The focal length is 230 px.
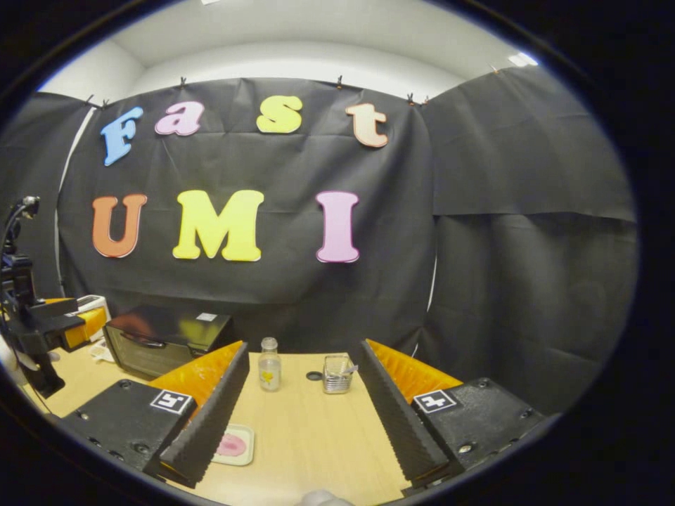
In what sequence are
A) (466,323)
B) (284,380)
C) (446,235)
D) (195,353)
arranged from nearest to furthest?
(195,353) < (284,380) < (466,323) < (446,235)

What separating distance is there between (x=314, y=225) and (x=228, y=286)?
0.411 meters

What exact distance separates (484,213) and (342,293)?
63.4 centimetres

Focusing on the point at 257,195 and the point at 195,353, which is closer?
the point at 195,353

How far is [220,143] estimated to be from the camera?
0.721 metres

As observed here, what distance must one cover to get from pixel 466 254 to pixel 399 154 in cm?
55.1

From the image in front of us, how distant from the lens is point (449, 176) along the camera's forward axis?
32.06 inches

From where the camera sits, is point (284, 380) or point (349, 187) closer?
point (284, 380)

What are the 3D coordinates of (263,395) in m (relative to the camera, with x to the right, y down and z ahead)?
(-0.183, 0.441, 0.465)

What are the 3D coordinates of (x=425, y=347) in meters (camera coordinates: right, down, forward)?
(0.410, 0.465, 0.858)

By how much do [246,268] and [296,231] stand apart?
24.1 centimetres

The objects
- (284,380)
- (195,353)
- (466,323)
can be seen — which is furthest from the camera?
(466,323)

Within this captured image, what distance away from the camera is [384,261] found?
2.871ft

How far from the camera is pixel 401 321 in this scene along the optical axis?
89.4cm

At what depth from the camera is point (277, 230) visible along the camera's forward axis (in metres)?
0.790

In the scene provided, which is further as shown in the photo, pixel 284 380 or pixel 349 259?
pixel 349 259

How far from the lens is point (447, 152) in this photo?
0.817 m

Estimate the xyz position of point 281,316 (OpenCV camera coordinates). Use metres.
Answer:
(-0.206, 0.274, 0.792)

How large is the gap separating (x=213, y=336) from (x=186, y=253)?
41.2 cm

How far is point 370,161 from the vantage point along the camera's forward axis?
869mm

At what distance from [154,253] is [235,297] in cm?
38.1

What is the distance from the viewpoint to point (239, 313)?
75.4cm

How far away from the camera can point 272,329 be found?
786mm
